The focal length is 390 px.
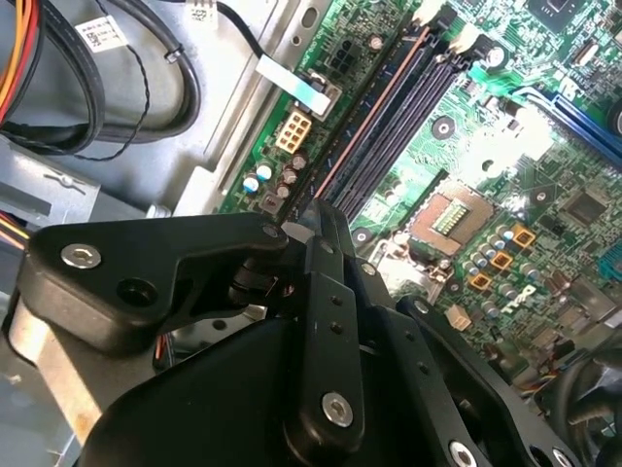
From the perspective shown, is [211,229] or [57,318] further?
[211,229]

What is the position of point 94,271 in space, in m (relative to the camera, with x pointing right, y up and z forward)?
(-0.038, -0.007, 0.067)

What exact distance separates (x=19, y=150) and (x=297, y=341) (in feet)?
0.485

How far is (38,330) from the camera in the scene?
0.066 meters

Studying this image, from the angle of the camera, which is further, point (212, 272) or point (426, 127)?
point (426, 127)

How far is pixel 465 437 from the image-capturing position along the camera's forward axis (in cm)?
6.8

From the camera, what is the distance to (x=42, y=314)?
65 mm

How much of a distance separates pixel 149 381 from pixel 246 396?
16mm

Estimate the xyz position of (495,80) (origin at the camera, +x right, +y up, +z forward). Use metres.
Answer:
(0.091, 0.075, 0.188)

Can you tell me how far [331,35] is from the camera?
17.5 cm

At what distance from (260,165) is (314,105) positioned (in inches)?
1.73

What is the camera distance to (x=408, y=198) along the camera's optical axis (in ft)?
0.715

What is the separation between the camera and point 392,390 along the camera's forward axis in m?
0.078

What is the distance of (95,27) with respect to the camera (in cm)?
17.8

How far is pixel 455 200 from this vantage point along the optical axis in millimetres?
217

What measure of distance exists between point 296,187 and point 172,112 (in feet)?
0.254

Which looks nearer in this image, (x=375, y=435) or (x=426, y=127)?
(x=375, y=435)
